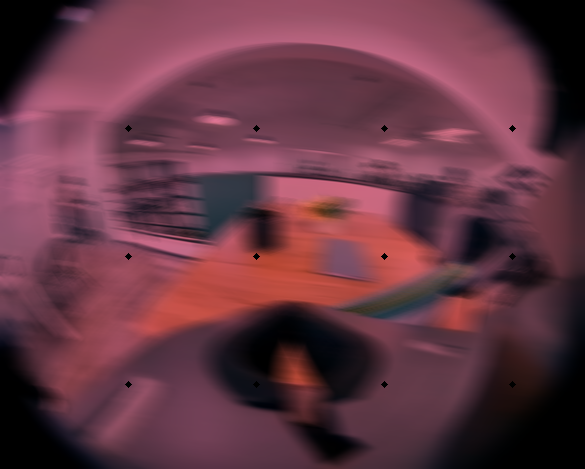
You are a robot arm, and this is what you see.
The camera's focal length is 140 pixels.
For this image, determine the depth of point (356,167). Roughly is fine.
4924 millimetres.

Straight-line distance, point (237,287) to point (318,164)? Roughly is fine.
5787 millimetres.

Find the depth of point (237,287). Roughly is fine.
314 millimetres.

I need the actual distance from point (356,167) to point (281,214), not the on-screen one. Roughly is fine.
5468 millimetres.

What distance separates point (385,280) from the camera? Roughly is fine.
352 millimetres.

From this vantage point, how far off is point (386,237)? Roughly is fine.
618 millimetres.

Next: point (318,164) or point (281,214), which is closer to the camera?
Point (281,214).

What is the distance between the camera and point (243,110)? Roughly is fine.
3360 millimetres.

